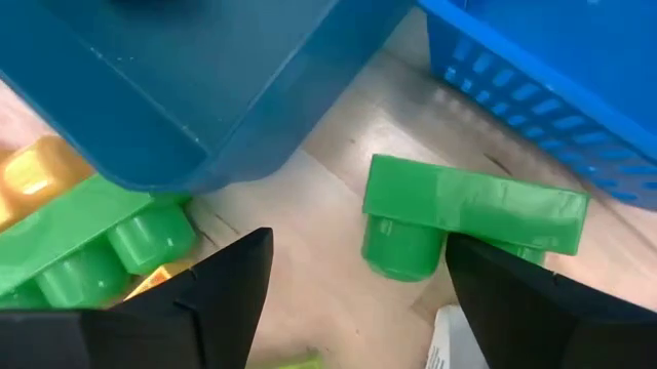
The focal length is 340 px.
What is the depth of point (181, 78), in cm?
14.9
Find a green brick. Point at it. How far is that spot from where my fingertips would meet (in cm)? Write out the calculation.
Where the fingertips would meet: pixel (361, 243), depth ≈ 10.9 cm
Green brick: pixel (467, 212), depth ≈ 9.9 cm
Forward = object depth - fingertip depth = 9.9 - 10.9 = -1.0 cm
Right of the fingertips ≈ 3.0 cm
Down from the fingertips ≈ -1.1 cm
Straight-line distance = sqrt(forward^2 + right^2 + down^2) = sqrt((-1.0)^2 + 3.0^2 + (-1.1)^2) = 3.3 cm
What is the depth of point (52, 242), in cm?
11.6
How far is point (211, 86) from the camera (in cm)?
14.7
